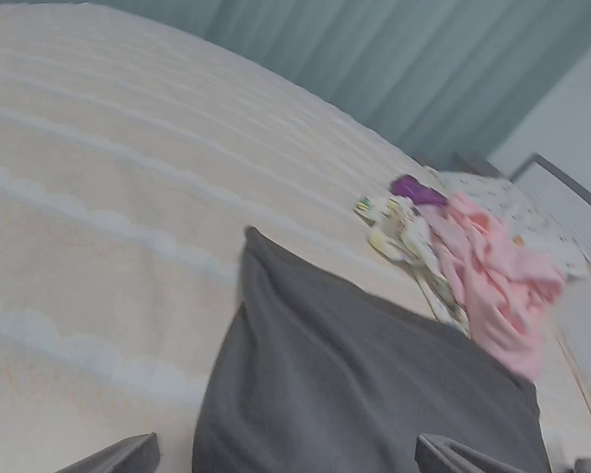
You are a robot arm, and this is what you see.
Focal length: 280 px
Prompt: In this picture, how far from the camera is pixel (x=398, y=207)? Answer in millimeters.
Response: Approximately 356 millimeters.

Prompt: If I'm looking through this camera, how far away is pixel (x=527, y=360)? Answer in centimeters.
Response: Maybe 24.2 centimeters.

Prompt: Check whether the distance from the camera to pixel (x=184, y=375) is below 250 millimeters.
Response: Yep.

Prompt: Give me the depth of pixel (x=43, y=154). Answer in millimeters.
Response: Depth: 154 millimeters.

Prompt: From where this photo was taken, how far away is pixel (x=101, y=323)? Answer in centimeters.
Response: The camera is 10.1 centimeters from pixel (x=101, y=323).

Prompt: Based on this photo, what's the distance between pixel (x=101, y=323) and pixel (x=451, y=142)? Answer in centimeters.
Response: Close to 187.2 centimeters.

